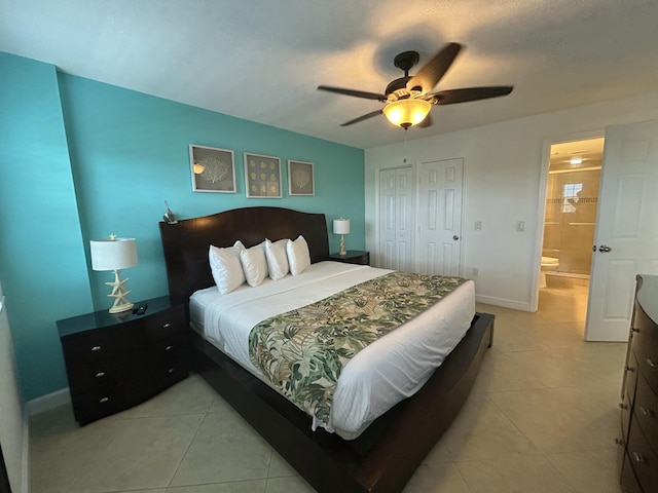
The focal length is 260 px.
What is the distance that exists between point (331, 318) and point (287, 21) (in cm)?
177

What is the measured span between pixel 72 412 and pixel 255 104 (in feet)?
9.70

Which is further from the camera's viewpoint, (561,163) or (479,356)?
(561,163)

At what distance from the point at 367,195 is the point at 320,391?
404 centimetres

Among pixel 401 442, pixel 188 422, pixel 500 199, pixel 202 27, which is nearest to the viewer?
pixel 401 442

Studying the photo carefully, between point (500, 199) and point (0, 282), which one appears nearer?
point (0, 282)

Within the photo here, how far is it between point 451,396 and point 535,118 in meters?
3.39

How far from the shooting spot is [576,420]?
1.73m

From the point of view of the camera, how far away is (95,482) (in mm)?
1427

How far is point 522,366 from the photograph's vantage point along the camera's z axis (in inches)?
91.2

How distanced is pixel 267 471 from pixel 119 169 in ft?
8.27

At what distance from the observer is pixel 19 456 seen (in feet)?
4.52

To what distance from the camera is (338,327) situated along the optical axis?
5.10 ft

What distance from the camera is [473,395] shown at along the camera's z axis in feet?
6.47

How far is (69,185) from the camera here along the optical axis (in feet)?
6.44

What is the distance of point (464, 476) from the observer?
139cm

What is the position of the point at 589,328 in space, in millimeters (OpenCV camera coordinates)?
(2657, 833, 2699)

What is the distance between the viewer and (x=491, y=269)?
146 inches

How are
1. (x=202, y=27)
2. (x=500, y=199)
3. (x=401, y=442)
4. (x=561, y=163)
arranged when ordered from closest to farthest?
(x=401, y=442), (x=202, y=27), (x=500, y=199), (x=561, y=163)

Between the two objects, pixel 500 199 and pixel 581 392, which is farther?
pixel 500 199

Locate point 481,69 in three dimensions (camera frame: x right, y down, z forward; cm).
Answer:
(117, -136, 203)

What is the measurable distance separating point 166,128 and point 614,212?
4348 mm

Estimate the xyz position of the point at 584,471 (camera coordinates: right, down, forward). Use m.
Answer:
(1.34, 1.19, 1.39)
